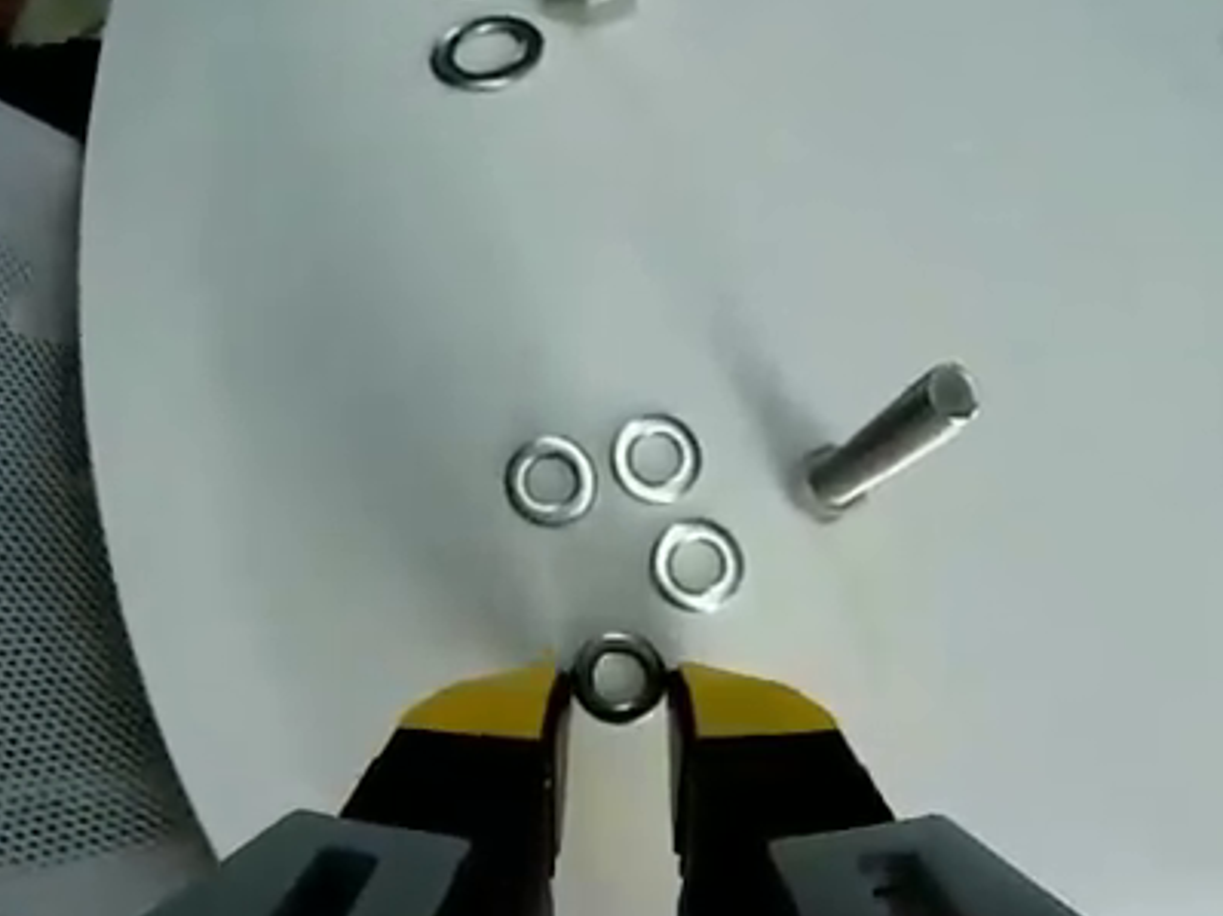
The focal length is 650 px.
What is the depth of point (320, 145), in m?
0.173
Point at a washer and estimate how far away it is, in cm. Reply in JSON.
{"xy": [694, 531], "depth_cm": 13.2}
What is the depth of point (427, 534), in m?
0.133
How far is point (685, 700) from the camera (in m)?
0.093
